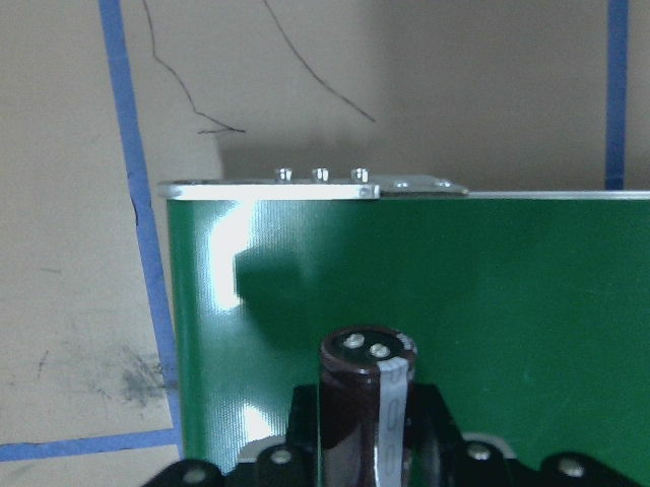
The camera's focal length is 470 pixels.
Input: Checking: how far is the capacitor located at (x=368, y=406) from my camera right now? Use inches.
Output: 5.3
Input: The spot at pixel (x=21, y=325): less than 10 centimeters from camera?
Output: No.
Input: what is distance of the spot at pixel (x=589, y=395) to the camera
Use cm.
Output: 19.0
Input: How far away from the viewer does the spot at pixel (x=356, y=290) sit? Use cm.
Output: 17.9
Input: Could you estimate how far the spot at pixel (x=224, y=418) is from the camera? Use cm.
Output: 18.8
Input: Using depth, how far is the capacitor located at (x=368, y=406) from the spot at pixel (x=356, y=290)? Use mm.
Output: 52
